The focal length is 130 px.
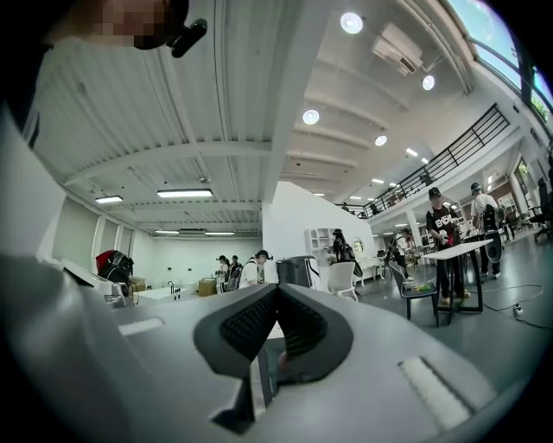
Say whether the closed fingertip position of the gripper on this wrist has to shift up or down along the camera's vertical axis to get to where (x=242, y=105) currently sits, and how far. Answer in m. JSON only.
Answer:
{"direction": "up", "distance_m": 1.298}

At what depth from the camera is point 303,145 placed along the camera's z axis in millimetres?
5271

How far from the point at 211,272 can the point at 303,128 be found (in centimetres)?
699.0

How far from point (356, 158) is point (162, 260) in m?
10.62

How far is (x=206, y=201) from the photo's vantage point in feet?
10.33

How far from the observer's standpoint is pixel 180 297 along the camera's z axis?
2.43 metres

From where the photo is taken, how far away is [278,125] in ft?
4.00

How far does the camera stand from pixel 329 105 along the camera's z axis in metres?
3.38

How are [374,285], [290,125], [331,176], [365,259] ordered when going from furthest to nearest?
[331,176] → [365,259] → [374,285] → [290,125]

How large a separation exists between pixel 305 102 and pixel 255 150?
11.517 ft

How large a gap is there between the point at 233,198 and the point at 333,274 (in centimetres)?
273.5

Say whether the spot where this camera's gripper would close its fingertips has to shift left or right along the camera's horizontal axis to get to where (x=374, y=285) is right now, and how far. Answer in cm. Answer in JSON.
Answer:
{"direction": "right", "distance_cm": 270.7}

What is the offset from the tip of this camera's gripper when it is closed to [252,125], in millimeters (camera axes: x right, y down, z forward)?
(-311, -1219, 1302)

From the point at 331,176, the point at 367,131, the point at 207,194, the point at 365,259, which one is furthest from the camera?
the point at 331,176

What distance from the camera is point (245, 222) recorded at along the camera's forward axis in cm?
484.1

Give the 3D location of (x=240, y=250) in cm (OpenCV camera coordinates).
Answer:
(-158.6, 137.7, 528.4)

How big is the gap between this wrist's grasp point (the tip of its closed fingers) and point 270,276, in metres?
2.62

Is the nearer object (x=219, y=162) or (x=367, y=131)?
(x=219, y=162)

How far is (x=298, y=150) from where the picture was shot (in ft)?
18.01

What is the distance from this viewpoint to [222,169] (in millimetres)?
2089

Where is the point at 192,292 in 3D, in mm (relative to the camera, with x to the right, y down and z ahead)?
(-3545, 3059, 4353)

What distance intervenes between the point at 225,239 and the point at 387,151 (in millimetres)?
8229

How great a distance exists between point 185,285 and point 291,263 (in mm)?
5082

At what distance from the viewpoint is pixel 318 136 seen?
4.78 meters

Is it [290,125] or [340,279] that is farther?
[340,279]

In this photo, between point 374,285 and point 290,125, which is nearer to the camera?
point 290,125

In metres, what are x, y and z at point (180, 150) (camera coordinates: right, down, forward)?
(-1.360, -0.942, 1.426)
